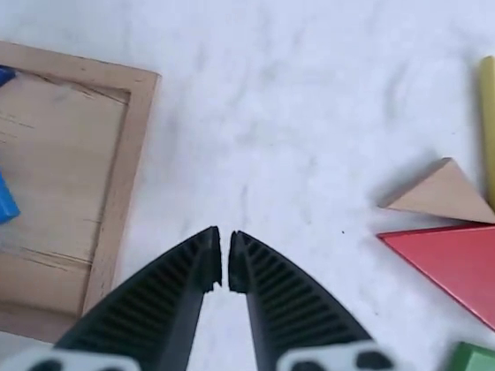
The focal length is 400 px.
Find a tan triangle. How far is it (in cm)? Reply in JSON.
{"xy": [444, 196], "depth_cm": 15.8}
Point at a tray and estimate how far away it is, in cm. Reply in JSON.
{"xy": [121, 193], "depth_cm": 17.1}
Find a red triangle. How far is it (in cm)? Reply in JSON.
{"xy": [461, 263], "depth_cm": 16.0}
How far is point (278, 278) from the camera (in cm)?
10.6
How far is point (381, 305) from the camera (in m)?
0.171
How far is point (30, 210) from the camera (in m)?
0.175
